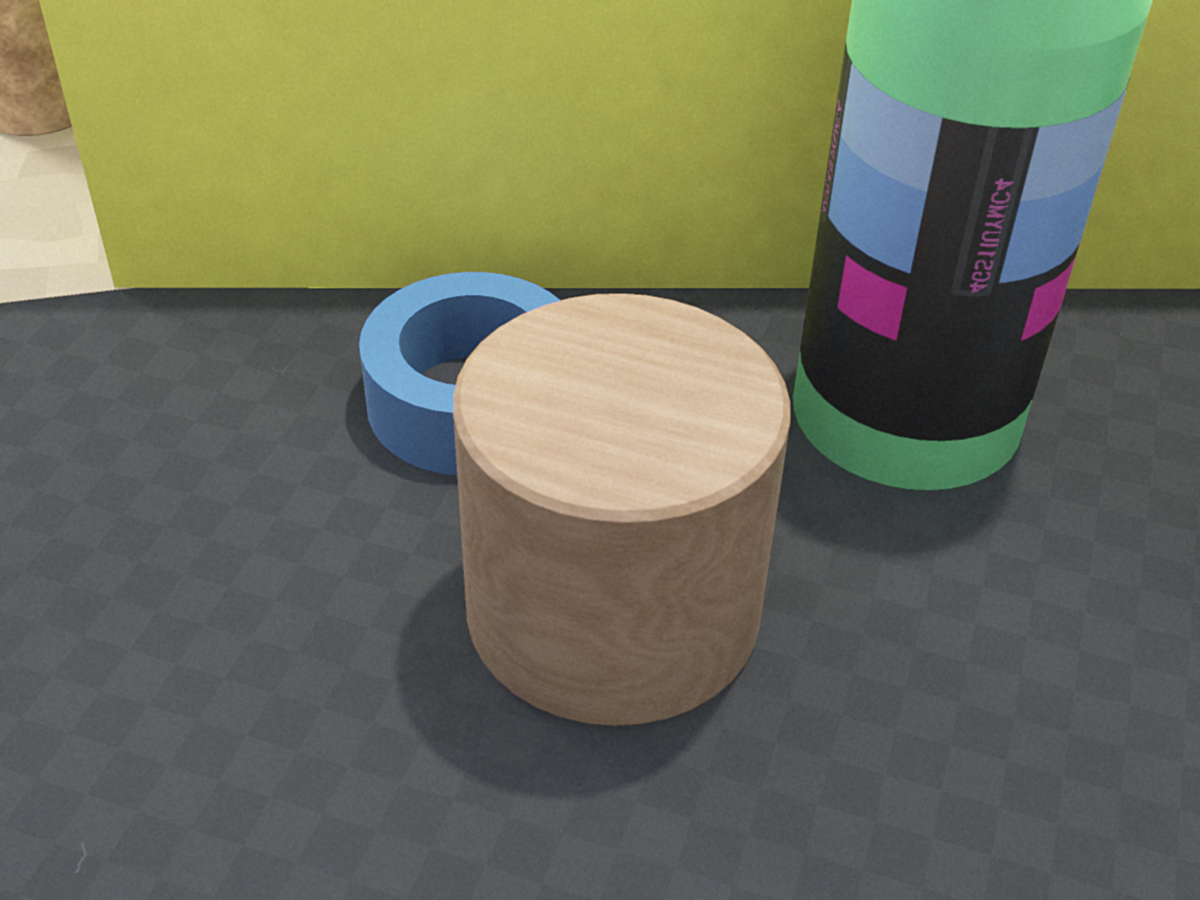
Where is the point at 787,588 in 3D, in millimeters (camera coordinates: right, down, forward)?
(39, 29, 307)

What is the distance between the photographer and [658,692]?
0.902 ft

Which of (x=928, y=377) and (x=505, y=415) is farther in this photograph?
(x=928, y=377)

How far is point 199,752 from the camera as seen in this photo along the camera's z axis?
27.5 centimetres

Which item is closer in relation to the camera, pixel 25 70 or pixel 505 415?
pixel 505 415

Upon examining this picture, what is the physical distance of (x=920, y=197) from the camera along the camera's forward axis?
0.916 ft

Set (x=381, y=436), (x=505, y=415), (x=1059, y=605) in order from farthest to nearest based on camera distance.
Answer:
(x=381, y=436) → (x=1059, y=605) → (x=505, y=415)

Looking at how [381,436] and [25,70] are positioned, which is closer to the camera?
[381,436]

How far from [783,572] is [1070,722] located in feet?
0.210

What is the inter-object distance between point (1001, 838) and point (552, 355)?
11.9 centimetres

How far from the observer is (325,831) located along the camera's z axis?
0.264m

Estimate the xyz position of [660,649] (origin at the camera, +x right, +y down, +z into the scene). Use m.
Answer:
(0.011, 0.036, 0.266)

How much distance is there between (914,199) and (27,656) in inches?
7.62

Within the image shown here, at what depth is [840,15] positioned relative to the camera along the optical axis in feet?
1.074

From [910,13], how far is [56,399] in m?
0.210

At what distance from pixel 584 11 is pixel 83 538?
0.157 m

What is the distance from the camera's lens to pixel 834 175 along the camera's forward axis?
11.72 inches

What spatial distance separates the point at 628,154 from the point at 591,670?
5.42 inches

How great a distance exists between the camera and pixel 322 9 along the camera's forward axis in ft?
1.061

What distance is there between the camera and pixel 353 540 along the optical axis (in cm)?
31.5

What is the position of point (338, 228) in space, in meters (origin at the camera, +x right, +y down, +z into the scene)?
(-0.064, -0.054, 0.364)

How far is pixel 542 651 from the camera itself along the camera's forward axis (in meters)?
0.270

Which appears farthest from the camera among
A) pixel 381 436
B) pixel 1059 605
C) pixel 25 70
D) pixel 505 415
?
pixel 25 70
